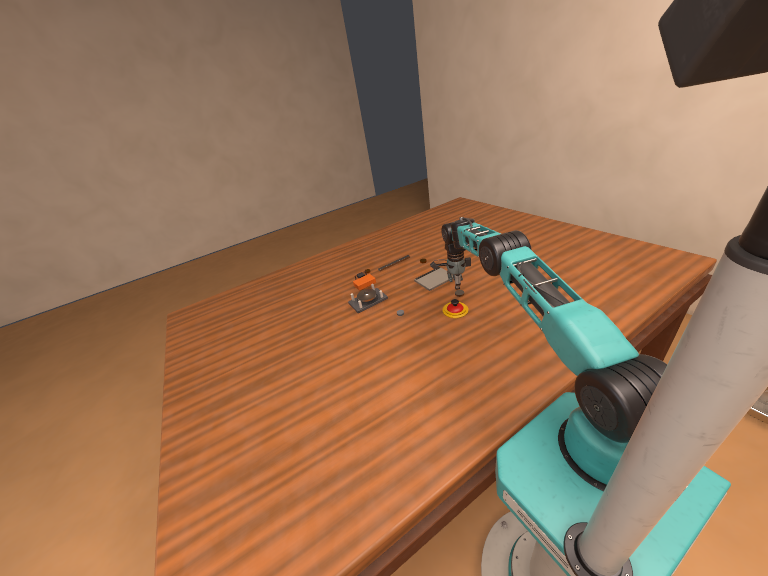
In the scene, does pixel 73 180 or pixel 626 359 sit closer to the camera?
pixel 626 359

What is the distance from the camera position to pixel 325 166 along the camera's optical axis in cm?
475.6

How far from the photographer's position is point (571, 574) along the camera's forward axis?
0.502 meters

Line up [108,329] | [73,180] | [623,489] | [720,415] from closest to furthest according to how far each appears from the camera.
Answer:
1. [720,415]
2. [623,489]
3. [108,329]
4. [73,180]

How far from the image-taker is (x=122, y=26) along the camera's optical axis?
312.6 cm

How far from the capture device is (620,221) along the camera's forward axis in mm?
2124

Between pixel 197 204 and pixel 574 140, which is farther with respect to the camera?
pixel 197 204

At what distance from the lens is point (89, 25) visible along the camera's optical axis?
3.014 m

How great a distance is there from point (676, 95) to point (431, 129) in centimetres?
210.7

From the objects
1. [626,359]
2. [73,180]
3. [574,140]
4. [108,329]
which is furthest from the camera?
[73,180]

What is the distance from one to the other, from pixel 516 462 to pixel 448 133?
3218 mm

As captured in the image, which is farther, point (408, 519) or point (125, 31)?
point (125, 31)

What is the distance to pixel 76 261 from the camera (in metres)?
3.670

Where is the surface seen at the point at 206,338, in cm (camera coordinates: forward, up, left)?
(138.0, -22.9, 80.6)

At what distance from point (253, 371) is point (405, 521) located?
29.48 inches

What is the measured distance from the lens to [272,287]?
167.2cm

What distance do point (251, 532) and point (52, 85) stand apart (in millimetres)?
4609

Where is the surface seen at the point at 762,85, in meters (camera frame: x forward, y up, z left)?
(1.397, 0.930, -1.739)

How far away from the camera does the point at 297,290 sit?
1.600 meters

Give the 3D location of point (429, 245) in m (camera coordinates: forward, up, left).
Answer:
(1.776, 0.248, -0.266)

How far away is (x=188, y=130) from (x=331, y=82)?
6.623ft

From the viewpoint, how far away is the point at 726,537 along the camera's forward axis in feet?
3.659

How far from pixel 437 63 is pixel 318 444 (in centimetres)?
335.7
